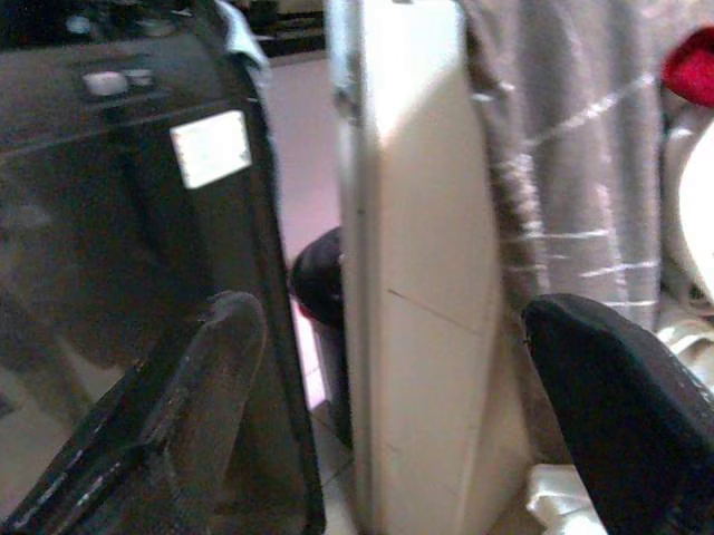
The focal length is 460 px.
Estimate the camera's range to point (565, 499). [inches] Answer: Approximately 8.8in.
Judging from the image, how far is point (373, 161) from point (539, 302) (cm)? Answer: They're about 39.6cm apart.
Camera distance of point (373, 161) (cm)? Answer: Close to 47.6cm.
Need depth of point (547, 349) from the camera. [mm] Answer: The camera is 94mm from point (547, 349).
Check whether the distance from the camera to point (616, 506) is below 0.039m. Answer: Nope
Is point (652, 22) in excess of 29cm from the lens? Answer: Nope
